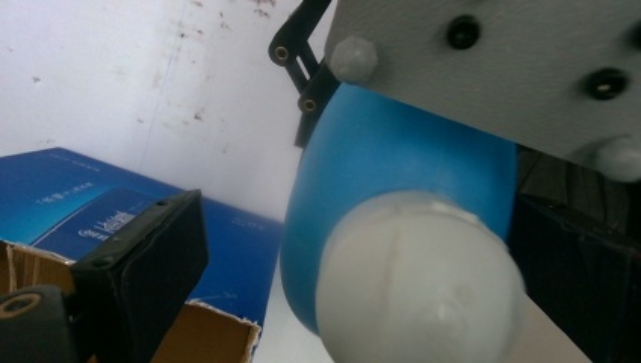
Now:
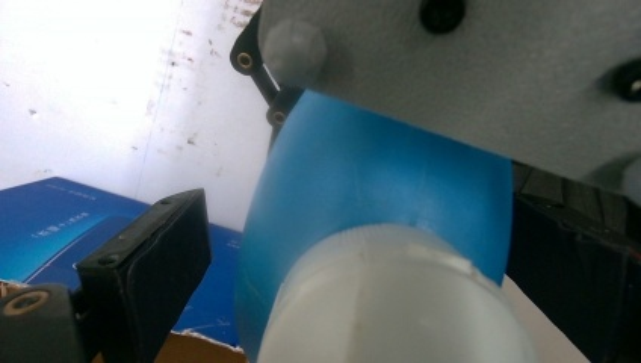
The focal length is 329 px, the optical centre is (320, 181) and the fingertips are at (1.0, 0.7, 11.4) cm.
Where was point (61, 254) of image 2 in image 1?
[66, 221]
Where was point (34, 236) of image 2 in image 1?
[39, 202]
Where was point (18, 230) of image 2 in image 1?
[23, 196]
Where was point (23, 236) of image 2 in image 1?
[28, 202]
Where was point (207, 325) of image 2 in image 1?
[214, 297]
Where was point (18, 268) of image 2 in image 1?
[25, 232]
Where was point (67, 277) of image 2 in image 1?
[74, 243]
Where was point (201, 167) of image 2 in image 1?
[208, 143]
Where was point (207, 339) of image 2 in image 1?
[214, 309]
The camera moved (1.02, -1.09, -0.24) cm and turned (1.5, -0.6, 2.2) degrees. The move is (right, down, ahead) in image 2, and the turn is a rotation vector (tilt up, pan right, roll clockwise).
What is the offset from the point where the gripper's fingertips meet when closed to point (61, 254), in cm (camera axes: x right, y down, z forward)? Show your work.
Match in image 1: (66, 221)
Lens distortion: small
Corrected for the turn = (66, 221) rotated by (-1.5, 0.6, -2.2) degrees = (72, 239)
Shift in y = 239 - 254 = -15 px
Pixels from centre = 239 - 181 = 58 px
Depth = (focal length · move down - pixels from centre · move ahead) / shift = (329 · (-1.09) - 58 · (-0.24)) / (-15) = (-358.61 - (-13.92)) / (-15) = -344.69 / (-15) = 23.0 cm
Right of the camera ≈ -18.4 cm
Down from the camera ≈ 5.2 cm
From the fingertips = (right, down, depth) - fingertips = (-18.4, 5.2, 23.0) - (1.0, 0.7, 11.4) = (-19.4, 4.5, 11.6) cm
Would closing now pinch that exact spot? no
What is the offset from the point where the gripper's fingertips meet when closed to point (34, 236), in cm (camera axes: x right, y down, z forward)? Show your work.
Match in image 1: (39, 202)
Lens distortion: small
Corrected for the turn = (39, 202) rotated by (-1.5, 0.6, -2.2) degrees = (45, 221)
Shift in y = 221 - 236 = -15 px
Pixels from centre = 221 - 181 = 40 px
Depth = (focal length · move down - pixels from centre · move ahead) / shift = (329 · (-1.09) - 40 · (-0.24)) / (-15) = (-358.61 - (-9.6)) / (-15) = -349.01 / (-15) = 23.3 cm
Right of the camera ≈ -20.5 cm
Down from the camera ≈ 3.9 cm
From the fingertips = (right, down, depth) - fingertips = (-20.5, 3.9, 23.3) - (1.0, 0.7, 11.4) = (-21.5, 3.2, 11.9) cm
Would closing now pinch that exact spot? no
